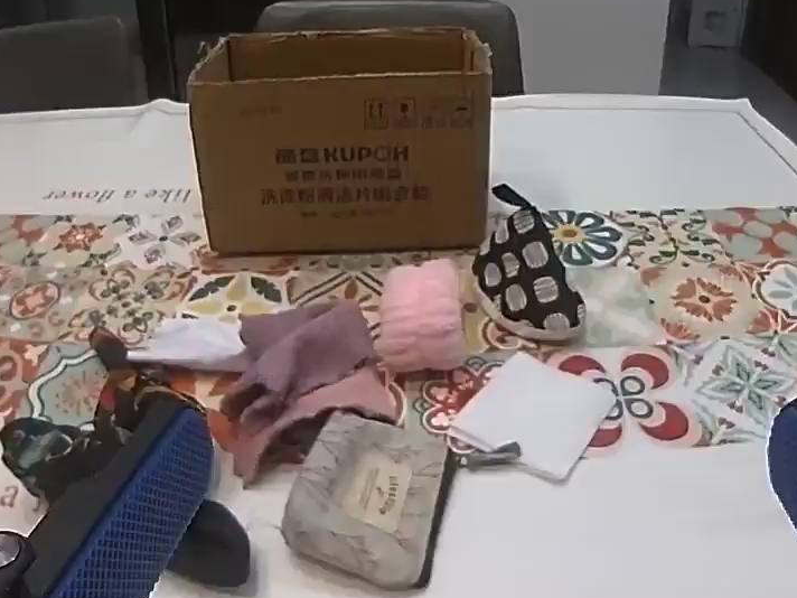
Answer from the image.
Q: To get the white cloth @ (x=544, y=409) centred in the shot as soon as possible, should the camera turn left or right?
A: Right.
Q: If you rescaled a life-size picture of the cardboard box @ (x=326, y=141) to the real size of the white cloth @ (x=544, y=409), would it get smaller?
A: Yes.
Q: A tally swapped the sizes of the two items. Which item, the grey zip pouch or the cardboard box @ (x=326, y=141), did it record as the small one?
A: The cardboard box.
